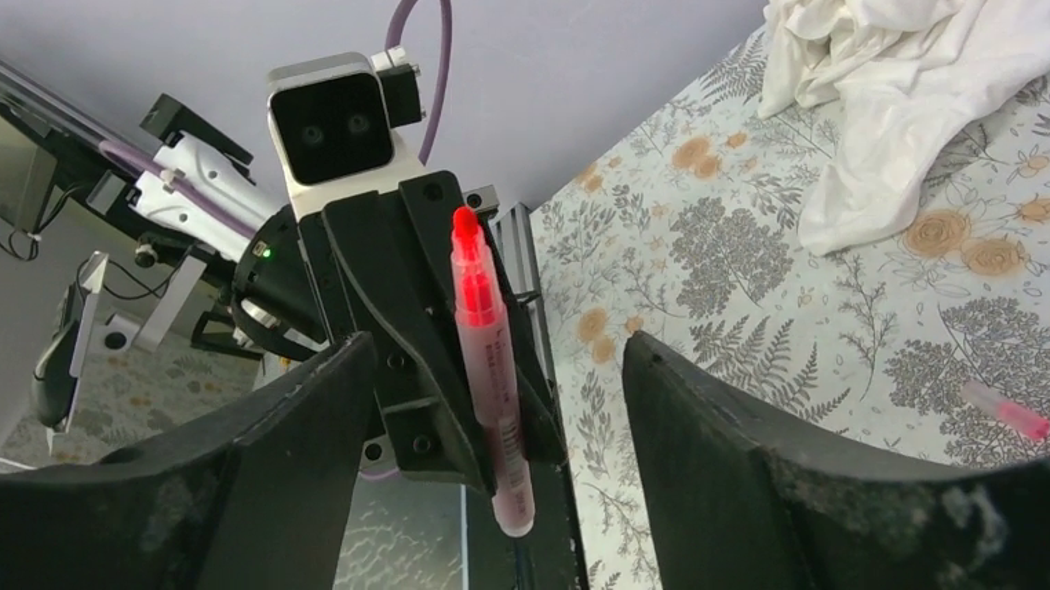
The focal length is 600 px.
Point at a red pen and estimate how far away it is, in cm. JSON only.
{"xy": [480, 310], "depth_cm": 12.5}
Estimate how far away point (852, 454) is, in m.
0.071
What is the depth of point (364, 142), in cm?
23.8
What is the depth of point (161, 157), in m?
0.393
